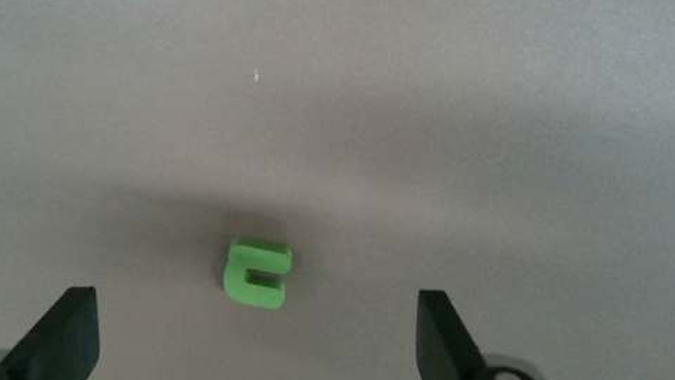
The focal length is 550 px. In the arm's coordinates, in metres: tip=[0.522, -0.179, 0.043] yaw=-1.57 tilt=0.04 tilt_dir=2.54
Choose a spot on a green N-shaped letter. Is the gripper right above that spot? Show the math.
Green N-shaped letter: pixel (251, 256)
Going straight down, the gripper lands at: (266, 264)
Error right in the image ≈ -0.005 m
Error up in the image ≈ 0.003 m
Image right, in the arm's axes = (cos(yaw), sin(yaw)) = (cos(-1.57), sin(-1.57)) = (0.001, -1.000)
Image up, in the arm's axes = (-sin(yaw), cos(yaw)) = (1.000, 0.001)
Move = error right × image right + error up × image up = -0.005 × (0.001, -1.000) + 0.003 × (1.000, 0.001) = (0.003, 0.005) m
Target = tip + move = (0.522, -0.179) + (0.003, 0.005) = (0.525, -0.174) m
Distance to move = √(0.003² + 0.005²) = 0.006 m
Lined up (within 0.02 m)? 0.006 < 0.02, so yes
